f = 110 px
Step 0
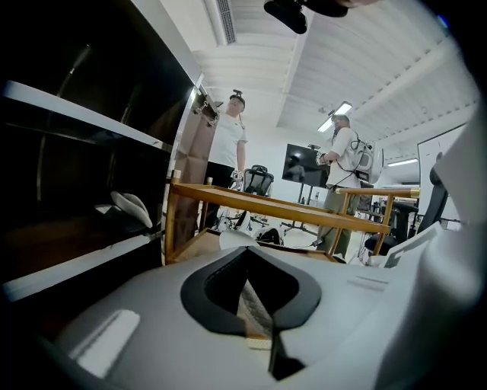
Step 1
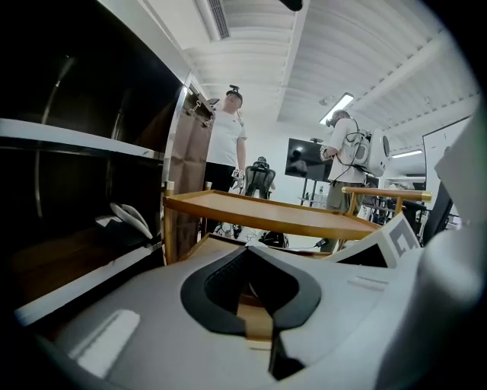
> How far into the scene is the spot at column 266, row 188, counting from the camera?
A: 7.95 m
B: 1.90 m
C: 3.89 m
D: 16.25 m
B
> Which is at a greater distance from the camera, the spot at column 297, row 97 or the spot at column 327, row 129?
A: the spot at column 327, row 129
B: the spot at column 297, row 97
A
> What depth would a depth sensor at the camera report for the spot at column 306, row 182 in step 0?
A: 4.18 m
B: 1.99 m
B
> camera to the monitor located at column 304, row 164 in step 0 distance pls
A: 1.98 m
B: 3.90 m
A
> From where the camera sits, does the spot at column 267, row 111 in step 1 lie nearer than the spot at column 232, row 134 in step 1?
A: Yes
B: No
B
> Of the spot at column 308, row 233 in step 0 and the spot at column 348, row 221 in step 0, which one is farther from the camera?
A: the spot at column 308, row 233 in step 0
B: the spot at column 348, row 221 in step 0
A
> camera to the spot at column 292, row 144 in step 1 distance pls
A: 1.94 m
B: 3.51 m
A
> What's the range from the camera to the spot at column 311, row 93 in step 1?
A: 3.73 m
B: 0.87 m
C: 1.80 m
C
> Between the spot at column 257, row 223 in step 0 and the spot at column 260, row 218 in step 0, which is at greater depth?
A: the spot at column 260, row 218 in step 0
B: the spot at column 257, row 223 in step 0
A
